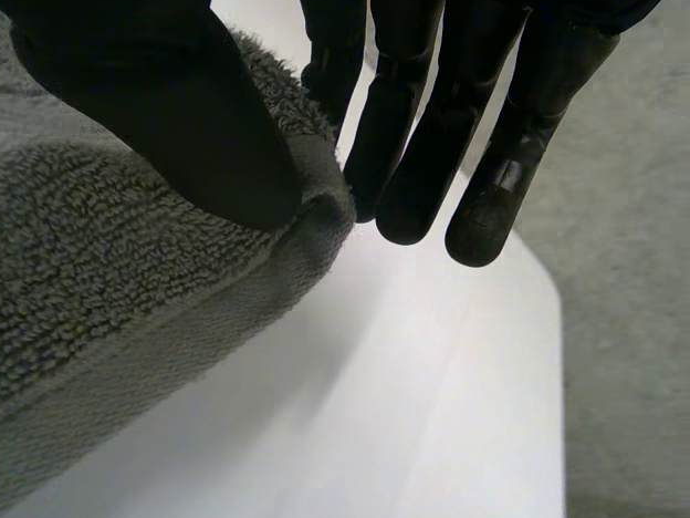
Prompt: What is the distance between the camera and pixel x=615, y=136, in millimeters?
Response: 503 millimeters.

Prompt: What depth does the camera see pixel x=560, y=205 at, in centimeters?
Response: 55.9 centimeters.

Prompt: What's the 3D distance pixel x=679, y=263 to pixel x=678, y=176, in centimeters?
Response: 11.1 centimeters.

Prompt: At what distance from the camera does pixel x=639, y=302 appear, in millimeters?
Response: 570 millimeters.

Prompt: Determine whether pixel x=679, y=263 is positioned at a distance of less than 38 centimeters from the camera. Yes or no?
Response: No.

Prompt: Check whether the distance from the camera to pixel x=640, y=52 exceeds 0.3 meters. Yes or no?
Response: Yes.

